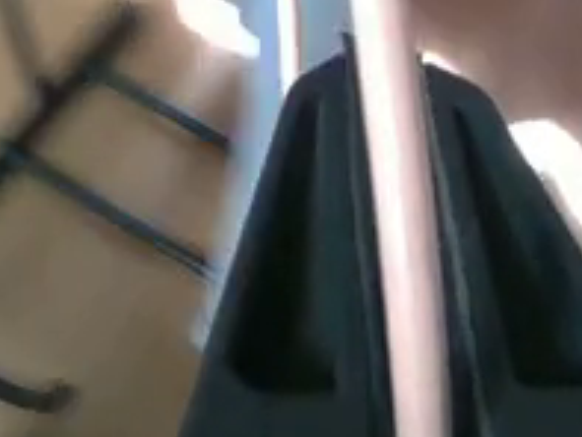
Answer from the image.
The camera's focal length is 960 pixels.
- the point at (4, 358) camera range: 111.8 cm.
- viewer distance to the point at (119, 13): 126.1 cm.
- the point at (208, 276) depth from viewpoint: 116.0 cm.
- the point at (158, 332) distance from viewpoint: 113.0 cm.
